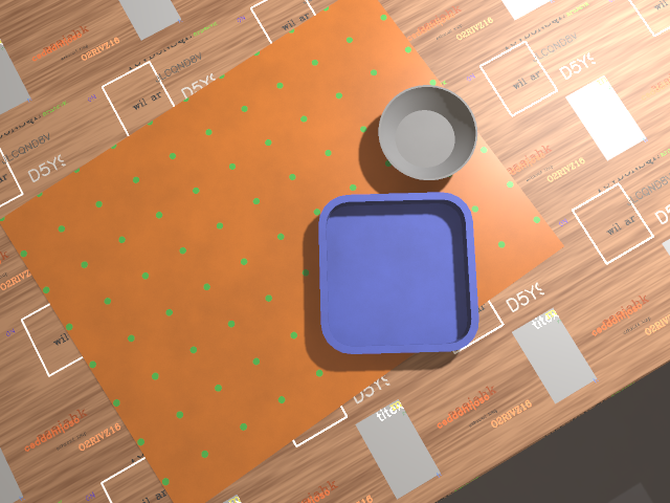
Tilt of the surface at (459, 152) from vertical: 43°
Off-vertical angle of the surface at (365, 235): 90°
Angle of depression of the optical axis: 82°
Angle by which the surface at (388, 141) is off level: 49°
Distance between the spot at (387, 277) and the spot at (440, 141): 0.135 m
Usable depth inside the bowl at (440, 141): 0.018 m
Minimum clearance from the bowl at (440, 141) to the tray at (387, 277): 0.011 m
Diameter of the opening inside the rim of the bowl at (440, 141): 0.085 m
